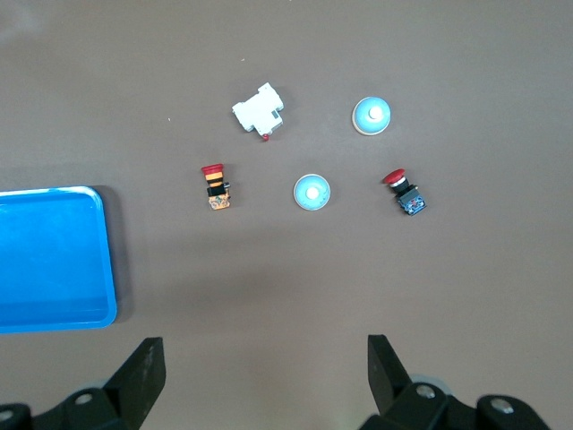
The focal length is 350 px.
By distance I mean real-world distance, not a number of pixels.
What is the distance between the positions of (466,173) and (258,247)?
393mm

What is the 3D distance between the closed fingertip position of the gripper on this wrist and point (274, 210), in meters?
0.470

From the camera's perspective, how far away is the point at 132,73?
607 millimetres

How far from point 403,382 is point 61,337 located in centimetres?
76.1

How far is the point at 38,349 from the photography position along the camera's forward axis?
0.678 m

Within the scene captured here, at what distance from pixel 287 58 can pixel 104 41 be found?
32.4cm

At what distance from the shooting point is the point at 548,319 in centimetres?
63.3

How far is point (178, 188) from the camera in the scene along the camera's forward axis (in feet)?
2.062

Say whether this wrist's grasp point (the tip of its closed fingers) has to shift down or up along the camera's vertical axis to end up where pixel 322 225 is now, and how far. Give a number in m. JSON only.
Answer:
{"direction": "up", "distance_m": 0.044}

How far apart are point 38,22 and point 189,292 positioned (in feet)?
1.790

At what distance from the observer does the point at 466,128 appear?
23.53 inches

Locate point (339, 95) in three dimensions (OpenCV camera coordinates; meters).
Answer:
(0.089, -0.210, 0.600)

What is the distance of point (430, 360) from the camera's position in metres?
0.652

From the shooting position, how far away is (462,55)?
1.915 ft

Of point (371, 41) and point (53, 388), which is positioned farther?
point (53, 388)

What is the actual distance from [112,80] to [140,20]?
0.114 metres

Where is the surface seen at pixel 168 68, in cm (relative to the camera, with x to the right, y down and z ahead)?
(-21.0, -25.9, 60.4)

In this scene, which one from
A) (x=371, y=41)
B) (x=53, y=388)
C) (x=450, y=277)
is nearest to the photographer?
(x=371, y=41)

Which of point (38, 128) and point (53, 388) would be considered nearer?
point (38, 128)

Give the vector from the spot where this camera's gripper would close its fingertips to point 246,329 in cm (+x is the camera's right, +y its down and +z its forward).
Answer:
(-6.9, 15.4, 49.4)

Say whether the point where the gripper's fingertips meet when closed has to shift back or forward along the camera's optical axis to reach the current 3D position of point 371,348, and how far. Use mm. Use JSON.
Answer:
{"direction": "back", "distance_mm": 23}

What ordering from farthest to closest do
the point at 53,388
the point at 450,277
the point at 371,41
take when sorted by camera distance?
1. the point at 53,388
2. the point at 450,277
3. the point at 371,41

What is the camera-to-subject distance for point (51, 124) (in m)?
0.622

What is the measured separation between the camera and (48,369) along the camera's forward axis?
0.683 meters

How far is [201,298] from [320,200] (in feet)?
0.957

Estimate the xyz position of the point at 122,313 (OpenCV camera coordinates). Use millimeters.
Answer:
(-320, 186, 662)

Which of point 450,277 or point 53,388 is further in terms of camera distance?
point 53,388
